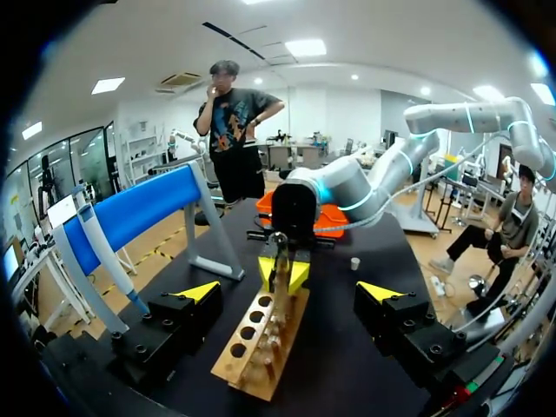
What's the camera's distance to the surface at (296, 352), in cm?
24.8 cm
Quick check: how far is the surface at (201, 154) from the surface at (211, 217), in cm?
268.8 cm
Quick check: how far is the surface at (129, 195) from the surface at (238, 228), in cm?
44.3 cm
Depth estimate for the surface at (129, 195), please. (Unit: cm)
19.2 cm
